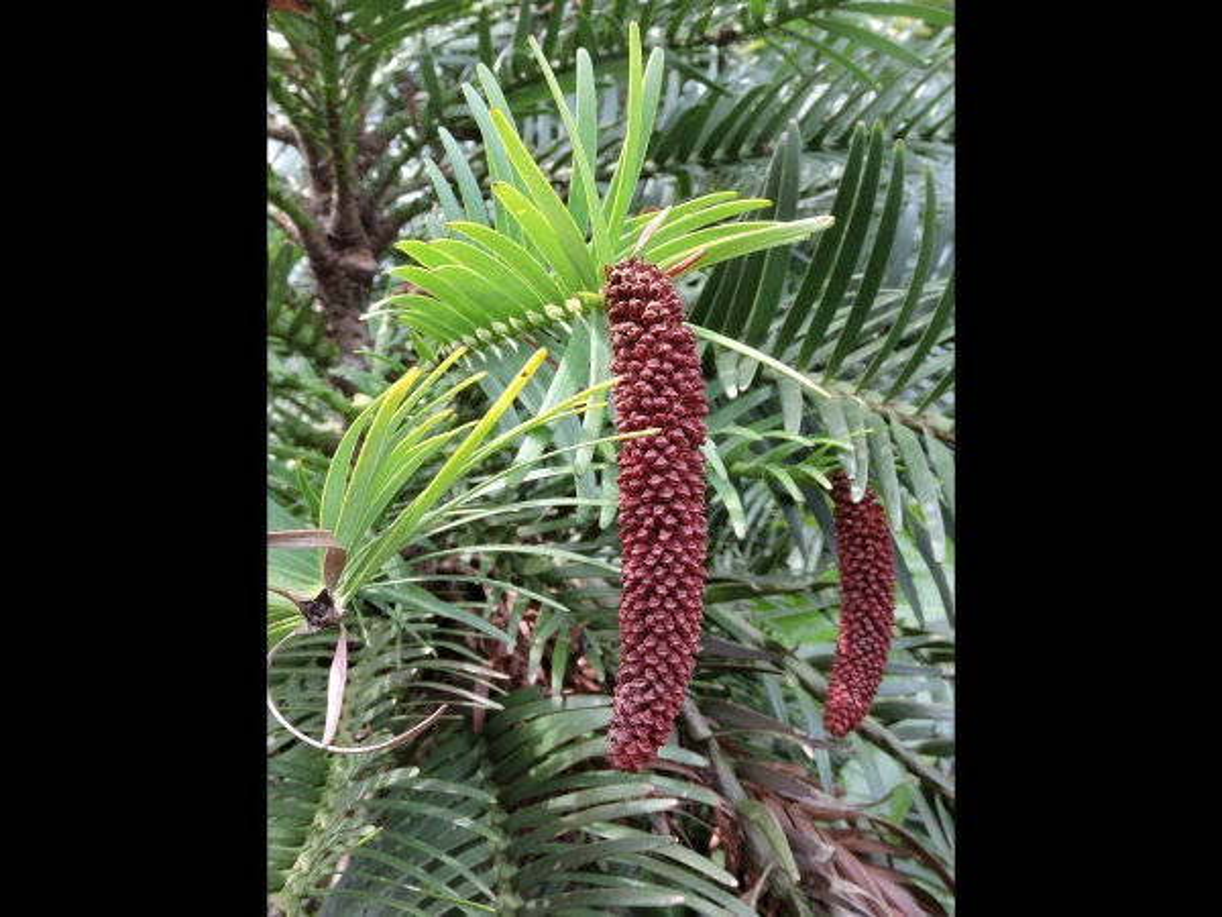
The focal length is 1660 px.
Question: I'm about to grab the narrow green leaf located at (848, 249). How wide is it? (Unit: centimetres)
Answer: 0.5 cm

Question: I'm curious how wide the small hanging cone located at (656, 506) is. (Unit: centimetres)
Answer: 1.5 cm

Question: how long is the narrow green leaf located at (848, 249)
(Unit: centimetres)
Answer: 6.3 cm

